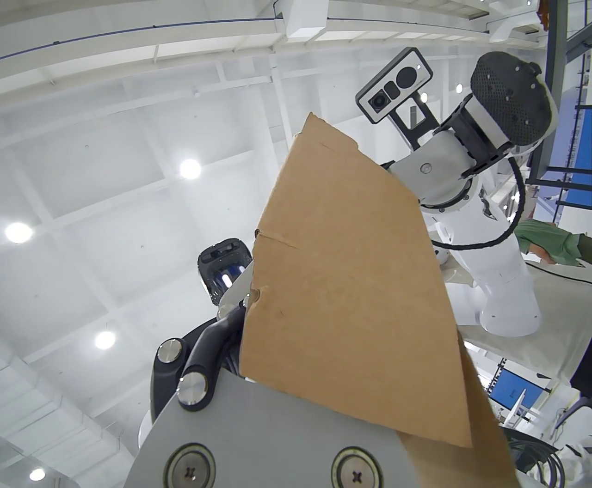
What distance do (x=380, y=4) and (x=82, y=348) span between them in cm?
758.0

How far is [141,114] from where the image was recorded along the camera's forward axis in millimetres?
3221

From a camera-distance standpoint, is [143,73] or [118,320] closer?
[143,73]

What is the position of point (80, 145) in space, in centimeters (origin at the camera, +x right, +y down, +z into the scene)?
(-284.1, -132.0, 302.2)

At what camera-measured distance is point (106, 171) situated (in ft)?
10.74

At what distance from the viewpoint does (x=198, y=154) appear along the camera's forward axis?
12.135 ft

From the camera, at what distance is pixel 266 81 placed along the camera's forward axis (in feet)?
11.47

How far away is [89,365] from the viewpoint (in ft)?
12.75

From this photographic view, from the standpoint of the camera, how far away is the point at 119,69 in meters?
2.81

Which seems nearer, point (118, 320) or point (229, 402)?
point (229, 402)

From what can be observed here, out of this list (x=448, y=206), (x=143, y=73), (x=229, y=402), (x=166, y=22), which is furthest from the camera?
(x=143, y=73)

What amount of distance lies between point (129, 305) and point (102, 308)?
1.334 ft

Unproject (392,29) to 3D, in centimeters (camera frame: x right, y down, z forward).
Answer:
(169.6, -319.9, 309.4)

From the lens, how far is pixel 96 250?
3562 mm

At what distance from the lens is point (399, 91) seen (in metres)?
0.20

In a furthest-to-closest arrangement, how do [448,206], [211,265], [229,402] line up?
[211,265], [448,206], [229,402]

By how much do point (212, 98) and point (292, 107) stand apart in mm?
1287

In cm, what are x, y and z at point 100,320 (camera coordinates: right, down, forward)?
(-313.9, 140.8, 377.8)

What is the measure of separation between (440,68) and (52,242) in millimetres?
7509

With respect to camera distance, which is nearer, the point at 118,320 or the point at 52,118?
the point at 52,118

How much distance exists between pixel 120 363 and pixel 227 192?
12.416ft

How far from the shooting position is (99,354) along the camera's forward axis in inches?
153.90

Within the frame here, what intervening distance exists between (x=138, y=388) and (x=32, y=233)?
130.84 inches
